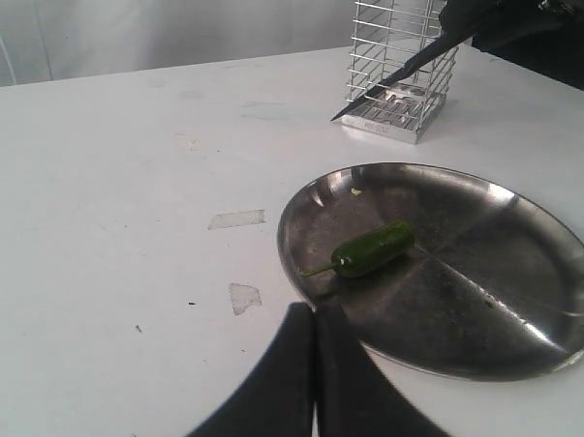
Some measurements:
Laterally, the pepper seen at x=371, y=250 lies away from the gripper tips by 4.5 cm to the right.
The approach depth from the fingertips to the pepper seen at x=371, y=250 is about 22.3 cm.
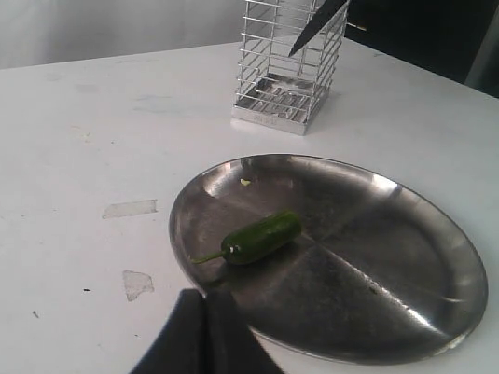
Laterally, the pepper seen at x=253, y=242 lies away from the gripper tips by 4.0 cm to the right.
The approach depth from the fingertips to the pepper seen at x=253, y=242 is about 21.9 cm.
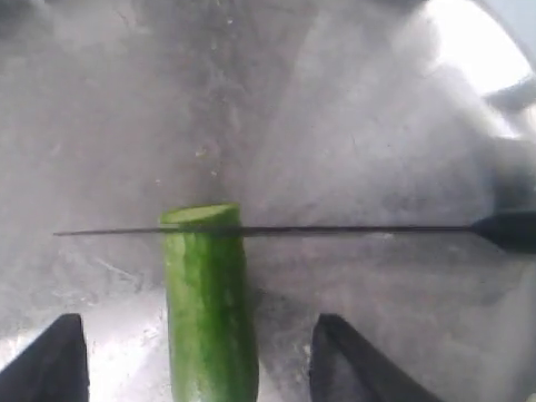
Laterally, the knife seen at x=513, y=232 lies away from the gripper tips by 10.5 cm to the right.
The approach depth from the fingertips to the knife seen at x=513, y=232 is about 6.9 cm.
